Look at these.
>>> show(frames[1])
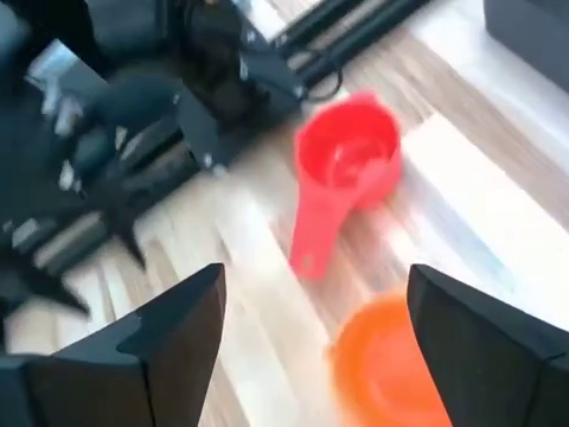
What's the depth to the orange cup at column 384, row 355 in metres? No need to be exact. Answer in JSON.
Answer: {"value_m": 0.26}
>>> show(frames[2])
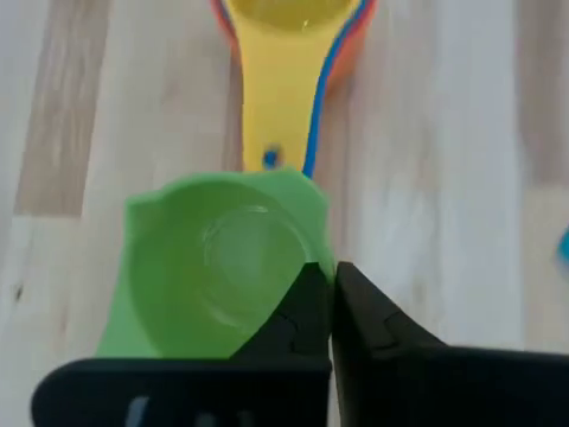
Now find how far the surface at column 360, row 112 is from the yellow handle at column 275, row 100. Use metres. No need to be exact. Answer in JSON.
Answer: {"value_m": 0.07}
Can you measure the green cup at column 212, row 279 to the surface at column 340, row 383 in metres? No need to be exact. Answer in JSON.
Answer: {"value_m": 0.06}
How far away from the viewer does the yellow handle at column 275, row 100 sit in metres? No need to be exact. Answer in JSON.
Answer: {"value_m": 0.18}
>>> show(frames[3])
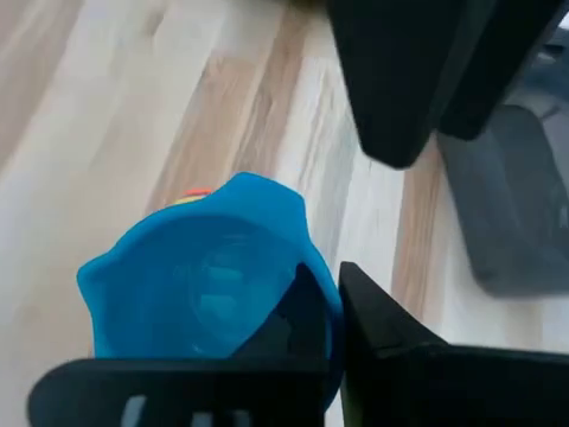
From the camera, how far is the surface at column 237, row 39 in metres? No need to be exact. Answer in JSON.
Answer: {"value_m": 0.31}
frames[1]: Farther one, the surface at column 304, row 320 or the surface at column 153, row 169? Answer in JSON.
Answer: {"value": "surface at column 153, row 169"}
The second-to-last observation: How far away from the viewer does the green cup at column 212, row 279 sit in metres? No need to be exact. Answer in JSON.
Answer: {"value_m": 0.13}
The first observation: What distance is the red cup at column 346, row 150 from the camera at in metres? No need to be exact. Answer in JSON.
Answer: {"value_m": 0.34}
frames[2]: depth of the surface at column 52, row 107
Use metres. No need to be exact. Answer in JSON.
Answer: {"value_m": 0.25}
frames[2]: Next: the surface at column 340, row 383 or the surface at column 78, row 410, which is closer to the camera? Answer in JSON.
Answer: {"value": "surface at column 78, row 410"}
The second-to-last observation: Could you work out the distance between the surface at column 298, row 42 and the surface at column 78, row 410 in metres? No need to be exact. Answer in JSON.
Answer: {"value_m": 0.17}
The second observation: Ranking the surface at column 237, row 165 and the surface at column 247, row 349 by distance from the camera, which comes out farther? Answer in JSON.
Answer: {"value": "surface at column 237, row 165"}
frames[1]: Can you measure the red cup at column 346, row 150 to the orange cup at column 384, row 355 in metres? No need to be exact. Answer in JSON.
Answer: {"value_m": 0.17}
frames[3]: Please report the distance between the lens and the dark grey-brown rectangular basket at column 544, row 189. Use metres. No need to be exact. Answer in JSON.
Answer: {"value_m": 0.34}
